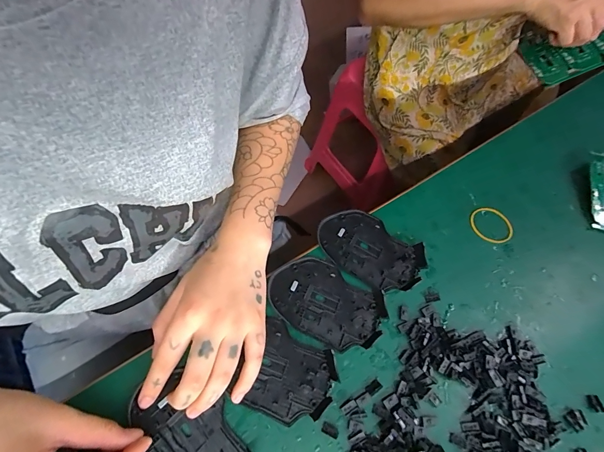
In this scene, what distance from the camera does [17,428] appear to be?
0.203 meters

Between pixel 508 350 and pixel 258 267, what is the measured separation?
0.834 ft

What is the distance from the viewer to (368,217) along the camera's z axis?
0.355 m

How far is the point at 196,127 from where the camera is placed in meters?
0.209

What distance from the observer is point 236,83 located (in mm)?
226

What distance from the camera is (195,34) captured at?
17.9cm

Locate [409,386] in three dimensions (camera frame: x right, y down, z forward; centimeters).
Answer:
(9.7, 14.5, 28.1)

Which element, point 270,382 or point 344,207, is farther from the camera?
point 344,207

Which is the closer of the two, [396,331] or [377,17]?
[396,331]

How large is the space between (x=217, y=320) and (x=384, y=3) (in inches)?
20.15

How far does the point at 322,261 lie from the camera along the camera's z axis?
331 millimetres

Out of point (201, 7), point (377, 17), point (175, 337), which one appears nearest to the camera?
point (201, 7)

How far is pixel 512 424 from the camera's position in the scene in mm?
271

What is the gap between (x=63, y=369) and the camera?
38.7cm

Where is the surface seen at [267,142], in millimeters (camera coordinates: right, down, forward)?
(-41, -96, 359)

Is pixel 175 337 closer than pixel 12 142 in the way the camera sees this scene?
No

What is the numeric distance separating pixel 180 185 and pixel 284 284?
14.7 centimetres

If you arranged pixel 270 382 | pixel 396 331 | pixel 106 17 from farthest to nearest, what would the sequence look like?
1. pixel 396 331
2. pixel 270 382
3. pixel 106 17

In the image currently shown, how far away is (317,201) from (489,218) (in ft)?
3.425

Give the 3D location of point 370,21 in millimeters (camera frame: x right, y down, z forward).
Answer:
(111, -332, 502)

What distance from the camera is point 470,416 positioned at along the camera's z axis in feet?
0.901

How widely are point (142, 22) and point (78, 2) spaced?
0.092ft

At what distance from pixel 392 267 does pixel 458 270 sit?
0.235 ft
